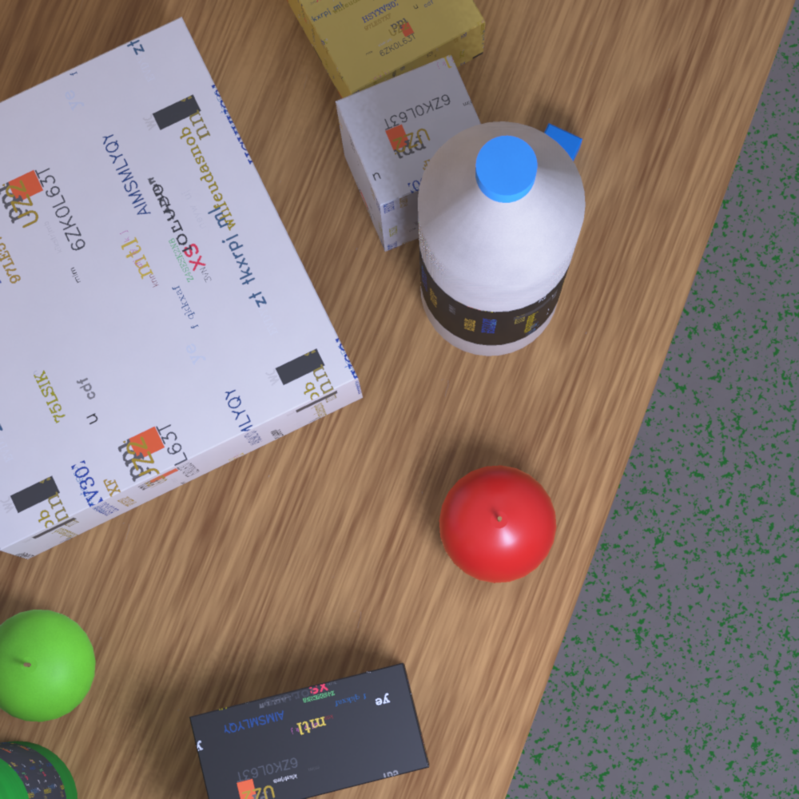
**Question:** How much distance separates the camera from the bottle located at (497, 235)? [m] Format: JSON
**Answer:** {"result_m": 1.06}

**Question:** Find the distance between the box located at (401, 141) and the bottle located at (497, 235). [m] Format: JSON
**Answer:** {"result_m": 0.17}

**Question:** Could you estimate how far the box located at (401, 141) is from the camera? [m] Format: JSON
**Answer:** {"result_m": 1.21}

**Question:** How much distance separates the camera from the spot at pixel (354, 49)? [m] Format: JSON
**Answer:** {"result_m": 1.28}

